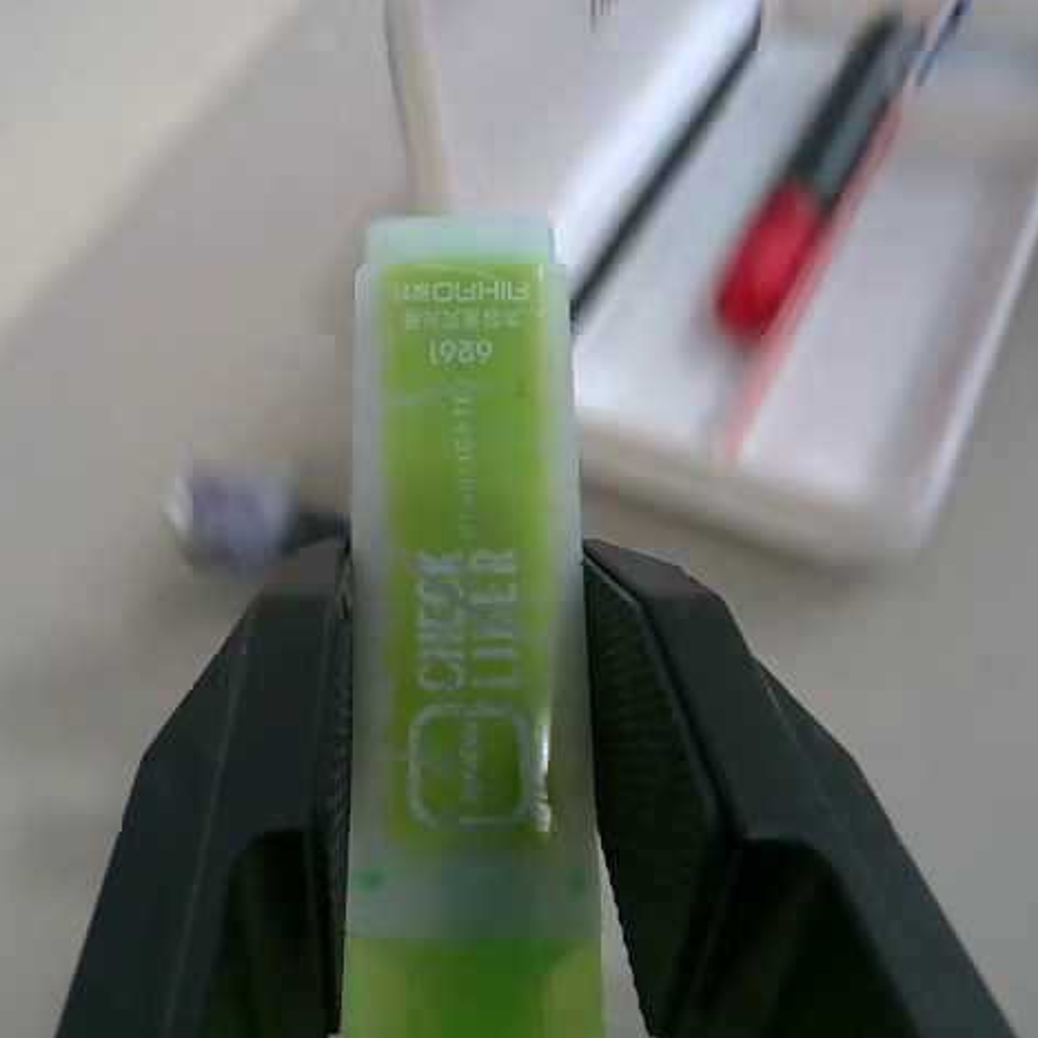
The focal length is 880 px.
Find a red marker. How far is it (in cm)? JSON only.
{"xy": [784, 240], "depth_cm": 21.0}
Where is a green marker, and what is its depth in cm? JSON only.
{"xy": [473, 894], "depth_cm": 8.1}
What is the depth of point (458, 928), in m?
0.08
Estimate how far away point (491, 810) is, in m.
0.08
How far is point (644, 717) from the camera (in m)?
0.07
